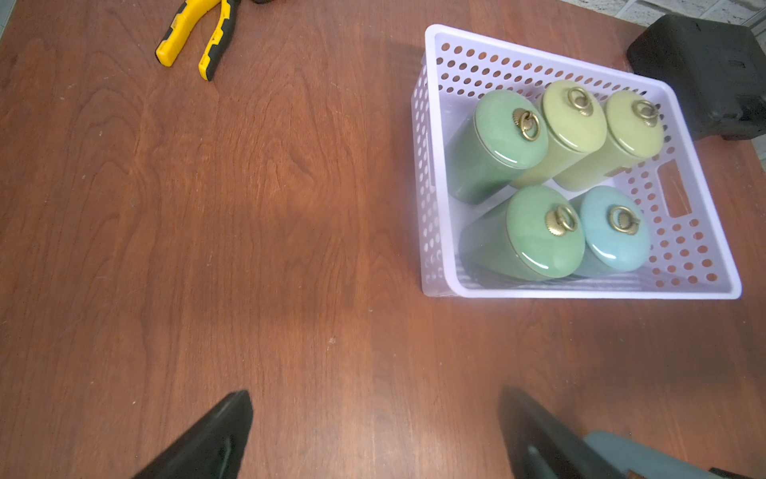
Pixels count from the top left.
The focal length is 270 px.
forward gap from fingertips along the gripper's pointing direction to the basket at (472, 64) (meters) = 0.31
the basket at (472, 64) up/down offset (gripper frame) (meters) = up 0.12
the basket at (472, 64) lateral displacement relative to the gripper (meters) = right 0.11
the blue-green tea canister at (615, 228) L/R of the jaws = right
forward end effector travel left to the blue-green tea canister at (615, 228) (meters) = 0.16
